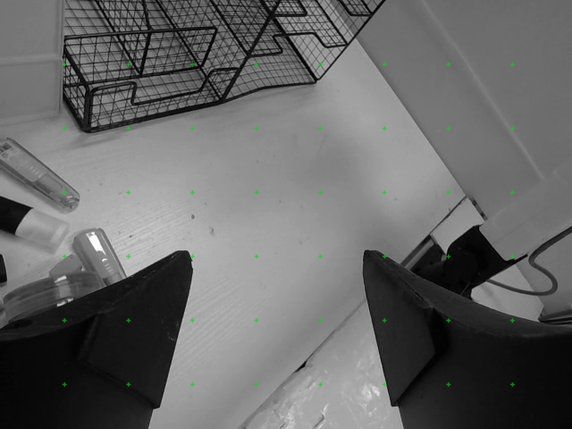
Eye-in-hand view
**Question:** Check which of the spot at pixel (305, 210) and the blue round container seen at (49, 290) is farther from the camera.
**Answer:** the spot at pixel (305, 210)

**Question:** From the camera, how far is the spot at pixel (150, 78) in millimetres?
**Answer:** 435 mm

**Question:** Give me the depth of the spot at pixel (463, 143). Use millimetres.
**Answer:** 706 mm

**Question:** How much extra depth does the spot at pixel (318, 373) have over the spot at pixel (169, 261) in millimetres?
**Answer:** 268 mm

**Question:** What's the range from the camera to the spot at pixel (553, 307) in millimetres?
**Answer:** 714 mm

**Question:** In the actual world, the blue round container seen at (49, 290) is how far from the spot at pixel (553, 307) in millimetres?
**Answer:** 867 mm

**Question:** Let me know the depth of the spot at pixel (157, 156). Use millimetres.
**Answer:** 399 mm

